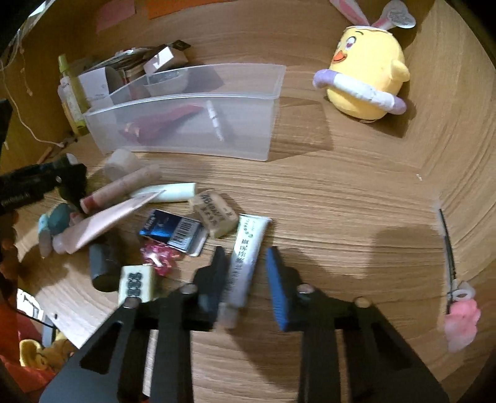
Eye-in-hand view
**Question:** In normalised coordinates running from -1 at the right edge to +1 at the left edge, is the blue card at (172, 229)'s horizontal coordinate positive or negative?
(a) positive
(b) negative
**Answer:** a

**Question:** With the origin at the white tube at (248, 251) and x increasing to the right in the image, is the blue card at (172, 229)'s x coordinate positive or negative?
(a) positive
(b) negative
**Answer:** b

**Question:** If your eyes travel down the frame, which of the white tube at (248, 251) or the yellow plush chick at (366, 77) is the final one they meet?
(a) the white tube
(b) the yellow plush chick
**Answer:** a

**Question:** If sunlight bounced off a mirror at the pink tube at (105, 223) and landed on the eraser at (214, 214), which way in the frame would the reflected light travel, right or left?
(a) left
(b) right
**Answer:** b

**Question:** From the camera's own point of view, is the pink tube at (105, 223) toward its right or left?
(a) right
(b) left
**Answer:** b

**Question:** Which way would a fan aimed from the yellow plush chick at (366, 77) at the eraser at (214, 214) push the air, right or left as seen by the camera?
(a) left
(b) right
**Answer:** a

